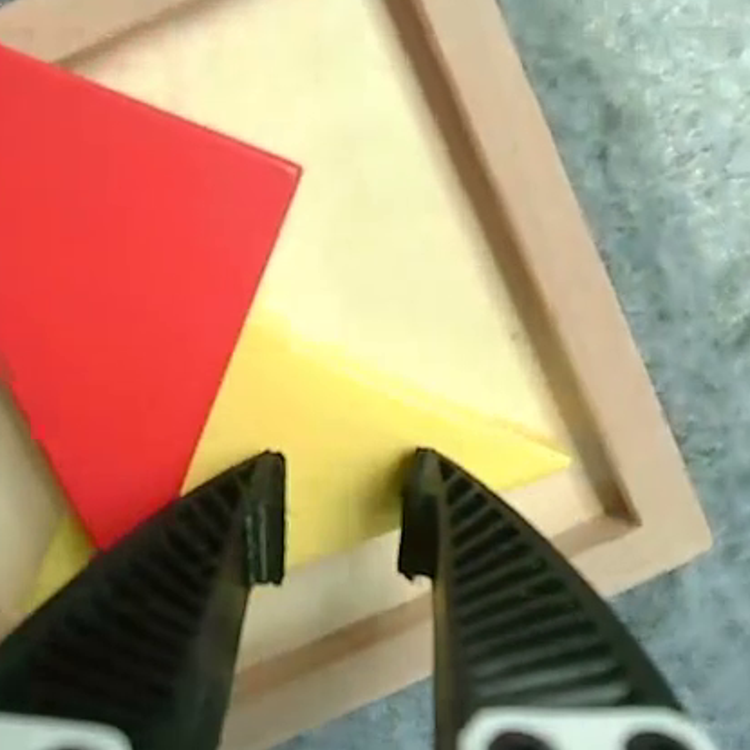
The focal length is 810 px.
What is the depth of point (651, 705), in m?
0.077
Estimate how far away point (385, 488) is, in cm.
12.9
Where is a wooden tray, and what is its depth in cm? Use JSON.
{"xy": [326, 26], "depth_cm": 11.8}
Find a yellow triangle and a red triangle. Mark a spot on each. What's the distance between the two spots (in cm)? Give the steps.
Yellow triangle: pixel (346, 423), depth ≈ 12.5 cm
Red triangle: pixel (100, 232), depth ≈ 10.8 cm
Gap in the image plane ≈ 4.3 cm
Depth gap = 12.5 − 10.8 = 1.7 cm
Distance = √(gap in the image plane² + depth gap²) = √(4.3² + 1.7²) = 4.6 cm
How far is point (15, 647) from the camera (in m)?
0.082
